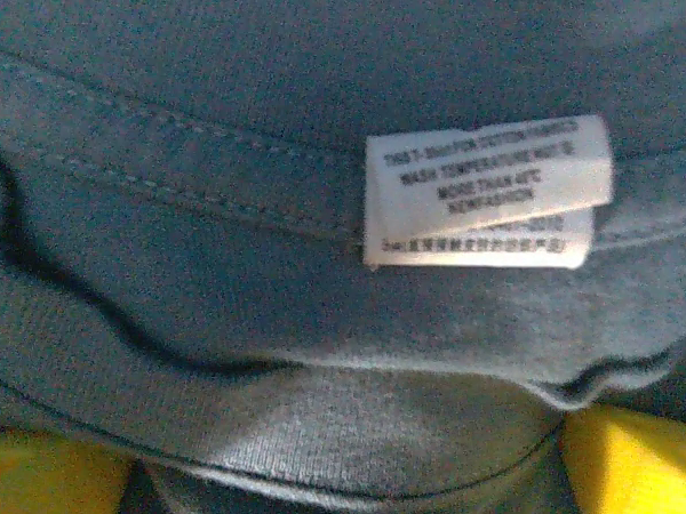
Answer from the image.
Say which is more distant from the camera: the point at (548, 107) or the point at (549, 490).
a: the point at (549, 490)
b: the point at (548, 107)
a: the point at (549, 490)
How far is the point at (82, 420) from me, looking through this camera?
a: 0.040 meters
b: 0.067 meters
b: 0.067 meters
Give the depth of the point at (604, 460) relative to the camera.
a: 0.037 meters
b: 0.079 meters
b: 0.079 meters
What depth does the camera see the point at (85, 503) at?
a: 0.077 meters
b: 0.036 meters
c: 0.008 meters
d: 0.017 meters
a: 0.077 meters
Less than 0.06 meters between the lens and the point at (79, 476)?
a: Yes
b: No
b: No
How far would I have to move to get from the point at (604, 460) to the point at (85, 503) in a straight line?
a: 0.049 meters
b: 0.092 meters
b: 0.092 meters
